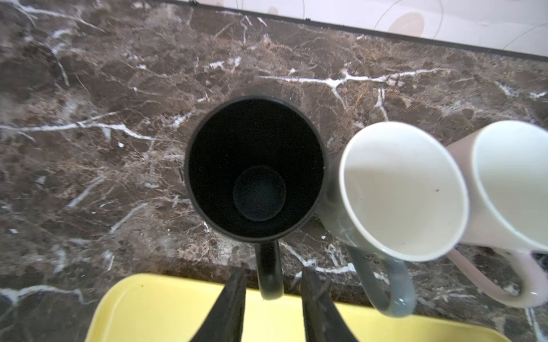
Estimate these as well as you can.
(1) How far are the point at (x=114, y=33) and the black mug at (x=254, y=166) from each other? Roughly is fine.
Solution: Approx. 27 cm
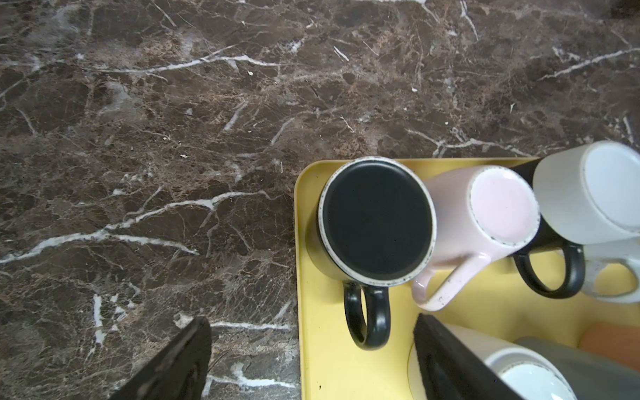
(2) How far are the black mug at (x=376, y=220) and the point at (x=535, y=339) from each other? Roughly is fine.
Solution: Approx. 23 cm
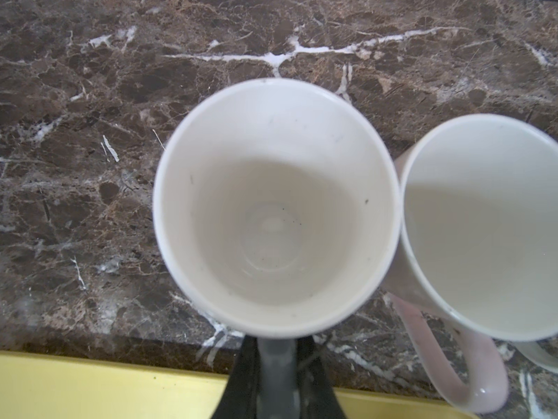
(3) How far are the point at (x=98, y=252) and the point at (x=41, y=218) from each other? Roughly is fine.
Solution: Approx. 5 cm
